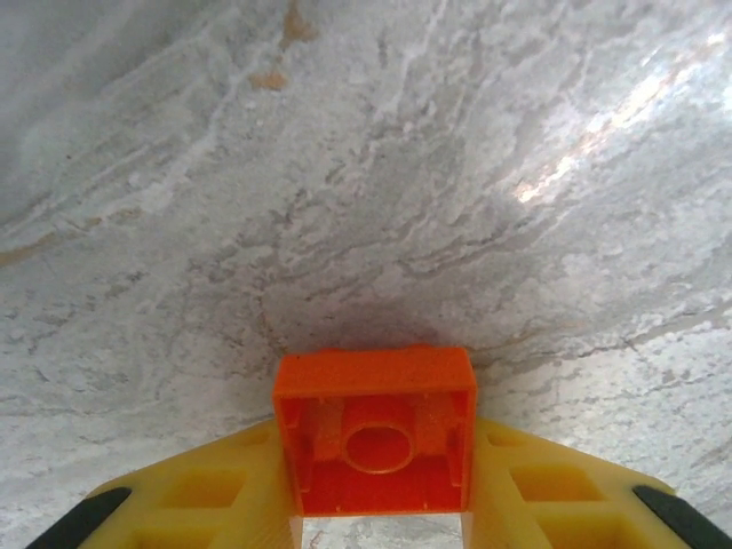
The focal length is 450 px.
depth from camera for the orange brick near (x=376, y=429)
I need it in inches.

3.2 inches

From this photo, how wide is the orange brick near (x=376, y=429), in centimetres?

3.2 centimetres

